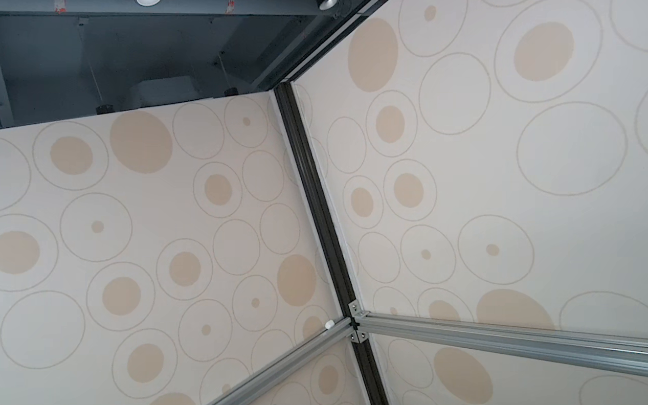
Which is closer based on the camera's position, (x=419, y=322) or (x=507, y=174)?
(x=507, y=174)

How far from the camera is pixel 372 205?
70.6cm

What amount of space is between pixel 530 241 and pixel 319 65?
0.46 m

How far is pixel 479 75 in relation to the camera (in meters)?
0.52

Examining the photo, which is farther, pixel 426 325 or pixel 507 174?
pixel 426 325

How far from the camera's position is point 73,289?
1.508 ft

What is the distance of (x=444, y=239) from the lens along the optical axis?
0.62 metres

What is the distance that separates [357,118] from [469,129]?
0.20 meters

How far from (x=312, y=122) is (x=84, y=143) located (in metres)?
0.45

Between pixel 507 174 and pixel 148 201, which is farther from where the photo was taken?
pixel 148 201

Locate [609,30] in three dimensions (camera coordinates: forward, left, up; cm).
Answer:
(42.6, -29.2, 16.4)

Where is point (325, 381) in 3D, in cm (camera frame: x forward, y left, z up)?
(74.1, -0.1, -37.0)

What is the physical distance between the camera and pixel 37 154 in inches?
18.08

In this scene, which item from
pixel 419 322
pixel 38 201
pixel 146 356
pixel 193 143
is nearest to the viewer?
pixel 38 201

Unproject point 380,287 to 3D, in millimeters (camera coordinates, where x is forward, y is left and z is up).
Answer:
(744, -115, -171)

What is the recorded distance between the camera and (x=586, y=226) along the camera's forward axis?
1.571 feet

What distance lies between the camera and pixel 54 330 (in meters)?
0.43

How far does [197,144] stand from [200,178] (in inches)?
2.42

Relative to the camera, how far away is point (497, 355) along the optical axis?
1.974 feet

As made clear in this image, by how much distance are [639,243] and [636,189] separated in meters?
0.06

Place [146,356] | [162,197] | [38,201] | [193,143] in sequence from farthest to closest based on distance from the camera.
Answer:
[193,143], [162,197], [146,356], [38,201]

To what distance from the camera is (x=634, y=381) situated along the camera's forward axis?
486mm

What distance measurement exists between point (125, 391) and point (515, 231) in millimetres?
632
